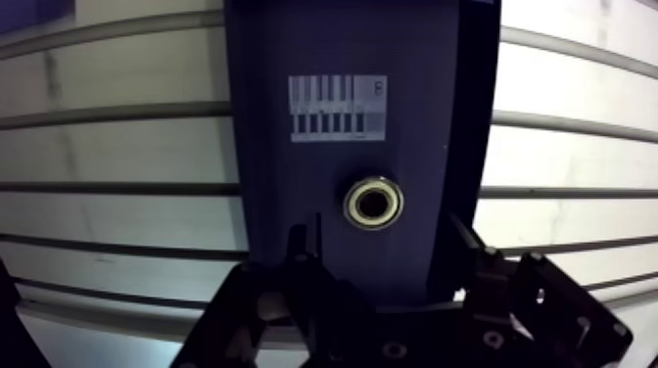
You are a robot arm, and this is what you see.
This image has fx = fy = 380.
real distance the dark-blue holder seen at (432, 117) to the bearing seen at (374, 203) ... 5.8 cm
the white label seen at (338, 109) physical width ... 3.6 cm
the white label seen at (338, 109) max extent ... 5.0 cm
